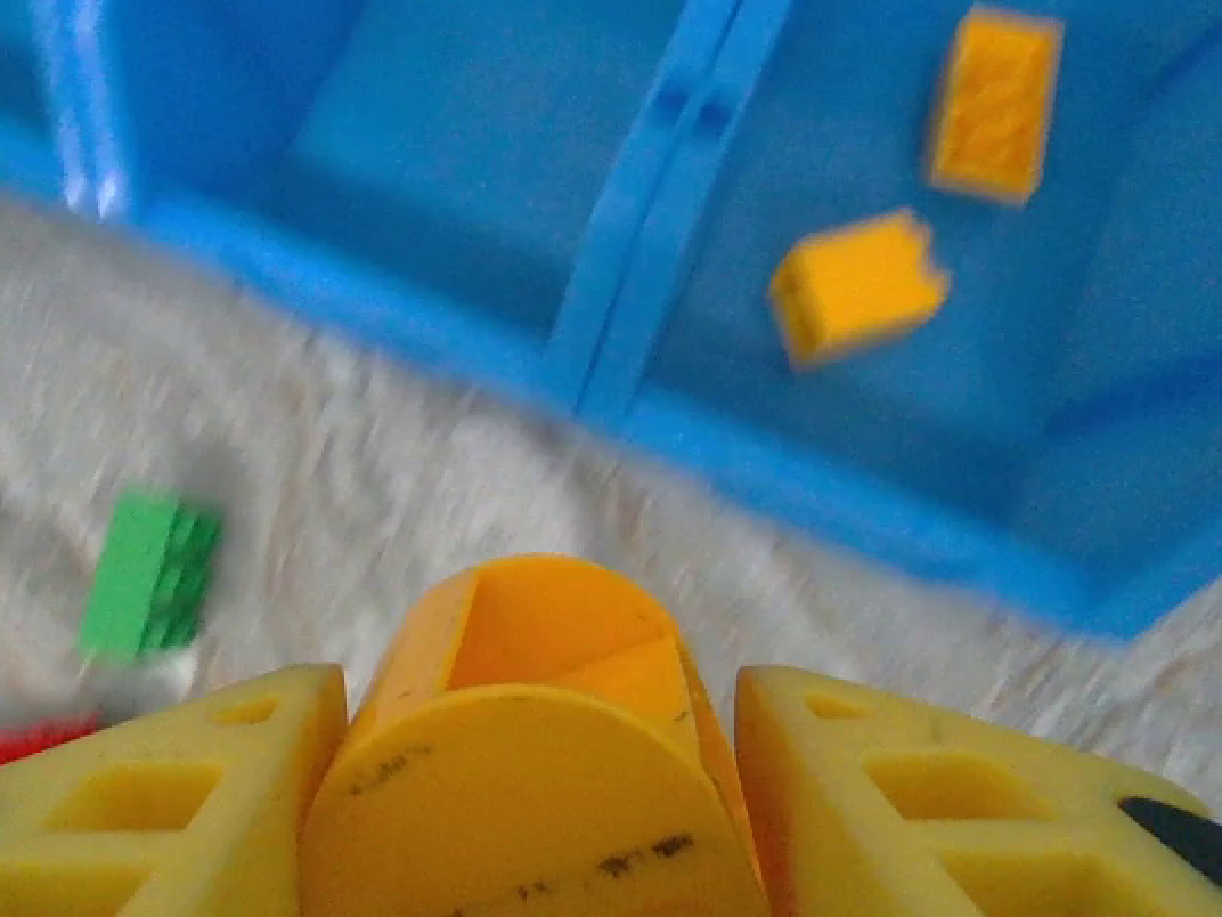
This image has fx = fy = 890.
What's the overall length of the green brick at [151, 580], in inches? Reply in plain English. Measured end to end, the green brick at [151, 580] is approximately 1.9 inches.
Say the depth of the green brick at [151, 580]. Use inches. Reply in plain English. The picture puts the green brick at [151, 580] at a depth of 10.2 inches.
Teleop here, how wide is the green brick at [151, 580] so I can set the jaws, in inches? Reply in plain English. In reality, the green brick at [151, 580] is 1.3 inches wide.
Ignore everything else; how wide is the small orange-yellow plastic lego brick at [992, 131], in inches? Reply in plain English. To fit around the small orange-yellow plastic lego brick at [992, 131], the fingers should spread 1.4 inches.
